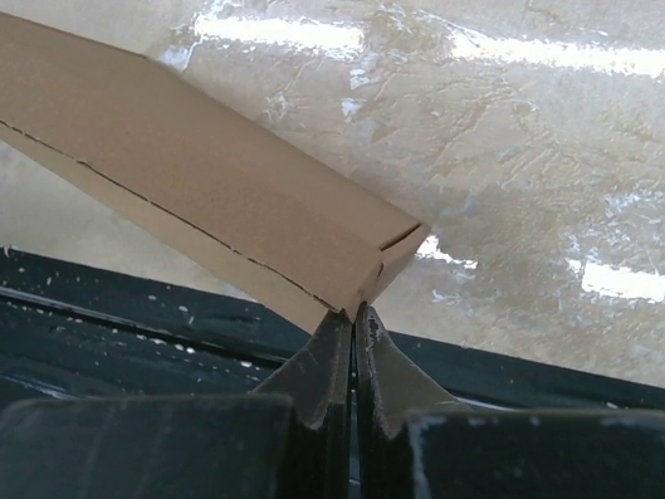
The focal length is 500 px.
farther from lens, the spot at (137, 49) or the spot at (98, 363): the spot at (98, 363)
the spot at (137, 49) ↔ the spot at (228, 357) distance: 0.20 m
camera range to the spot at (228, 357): 0.33 m
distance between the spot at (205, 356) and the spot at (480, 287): 0.18 m
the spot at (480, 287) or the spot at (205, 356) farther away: the spot at (205, 356)
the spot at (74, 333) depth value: 0.37 m
